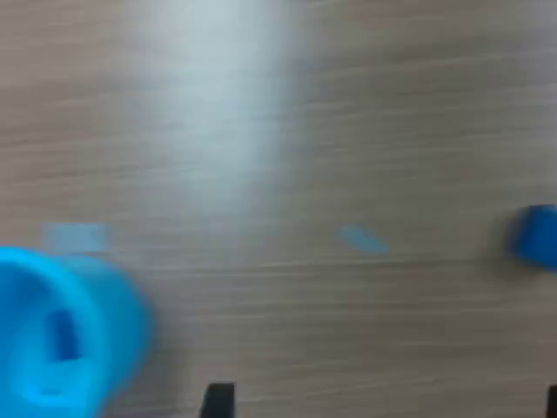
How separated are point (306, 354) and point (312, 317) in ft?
0.07

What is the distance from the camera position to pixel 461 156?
0.28 m

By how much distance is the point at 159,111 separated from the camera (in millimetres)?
298

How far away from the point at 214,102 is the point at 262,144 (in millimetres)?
36

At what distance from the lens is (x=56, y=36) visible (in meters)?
0.30

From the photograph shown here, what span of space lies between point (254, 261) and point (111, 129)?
0.11 meters

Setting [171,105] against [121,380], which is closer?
[121,380]

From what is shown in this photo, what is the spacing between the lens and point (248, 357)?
0.952ft

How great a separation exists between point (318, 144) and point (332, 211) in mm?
37

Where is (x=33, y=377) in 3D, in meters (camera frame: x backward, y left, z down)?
(-0.295, 0.134, 0.092)

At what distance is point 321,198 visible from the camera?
28.8cm

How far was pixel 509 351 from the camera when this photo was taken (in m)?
0.28

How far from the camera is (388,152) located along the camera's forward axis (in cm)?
28.4

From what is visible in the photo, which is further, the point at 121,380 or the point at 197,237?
the point at 197,237

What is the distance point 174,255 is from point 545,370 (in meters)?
0.20

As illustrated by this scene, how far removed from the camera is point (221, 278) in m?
0.29

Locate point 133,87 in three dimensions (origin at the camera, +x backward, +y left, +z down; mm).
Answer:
(-300, 81, -69)

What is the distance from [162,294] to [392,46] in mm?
183

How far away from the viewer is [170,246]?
29.6cm

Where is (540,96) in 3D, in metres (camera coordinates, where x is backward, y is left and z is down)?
(-0.277, -0.135, -0.059)
